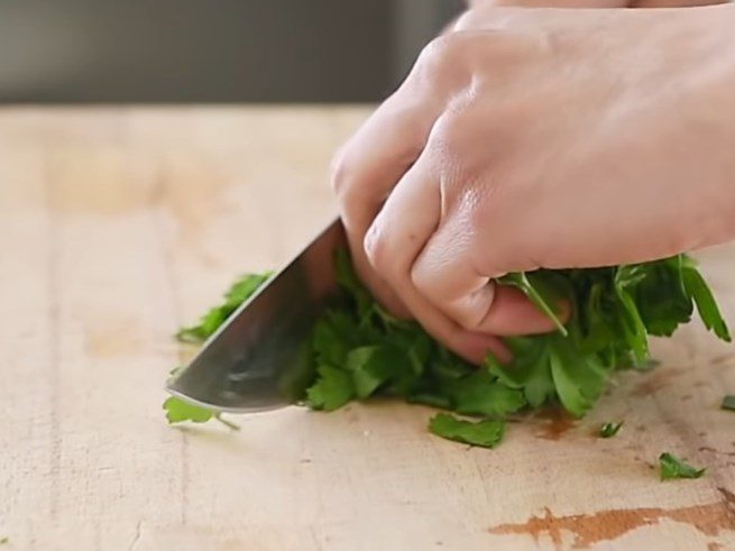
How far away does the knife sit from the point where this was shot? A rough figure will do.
Looks like 755 mm.

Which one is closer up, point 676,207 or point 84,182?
Point 676,207 is closest.

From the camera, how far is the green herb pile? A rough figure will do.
Its depth is about 743 mm.

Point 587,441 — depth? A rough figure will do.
Looks like 735 mm.

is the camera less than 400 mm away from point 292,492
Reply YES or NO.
NO

